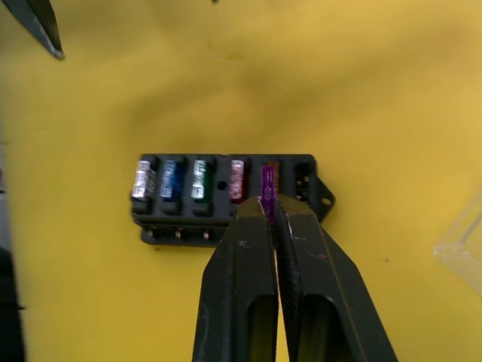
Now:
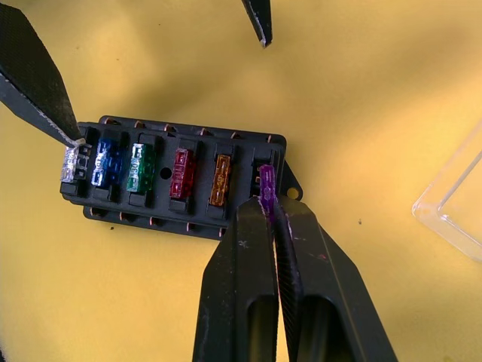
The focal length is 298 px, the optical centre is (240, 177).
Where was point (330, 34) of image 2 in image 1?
[358, 107]
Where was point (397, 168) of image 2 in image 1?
[418, 215]
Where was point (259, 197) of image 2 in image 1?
on the gripper
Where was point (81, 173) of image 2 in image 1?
[149, 193]
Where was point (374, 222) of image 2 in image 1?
[400, 260]
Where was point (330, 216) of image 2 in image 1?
[360, 252]
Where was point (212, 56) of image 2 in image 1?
[262, 116]
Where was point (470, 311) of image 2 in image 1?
out of view
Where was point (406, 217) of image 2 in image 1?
[429, 258]
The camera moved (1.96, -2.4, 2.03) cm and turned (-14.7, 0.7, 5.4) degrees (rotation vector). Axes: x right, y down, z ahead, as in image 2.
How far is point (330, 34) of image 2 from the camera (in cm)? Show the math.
In image 1: (358, 107)
Lens distortion: small
With the camera's turn undone = (358, 107) rotated by (14.7, -0.7, -5.4) degrees = (354, 7)
Parallax in y = 7 - 34 = -27 px
Pixels from centre = 7 - 177 = -170 px
Depth = (focal length * move down - pixels from centre * move ahead) / parallax = (298 * (-2.4) - (-170) * 2.03) / (-27) = (-715.2 - (-345.1)) / (-27) = -370.1 / (-27) = 13.7 cm
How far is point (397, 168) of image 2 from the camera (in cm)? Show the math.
In image 1: (418, 215)
Lens distortion: small
With the camera's turn undone = (418, 215) rotated by (14.7, -0.7, -5.4) degrees = (414, 121)
Parallax in y = 121 - 168 = -47 px
Pixels from centre = 121 - 177 = -56 px
Depth = (focal length * move down - pixels from centre * move ahead) / parallax = (298 * (-2.4) - (-56) * 2.03) / (-47) = (-715.2 - (-113.68)) / (-47) = -601.52 / (-47) = 12.8 cm
